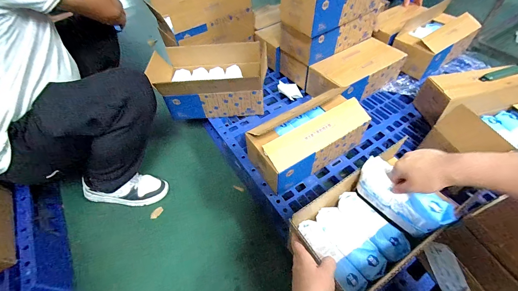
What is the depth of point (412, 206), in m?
0.439
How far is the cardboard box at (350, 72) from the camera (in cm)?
88.8
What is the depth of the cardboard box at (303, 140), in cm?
69.8
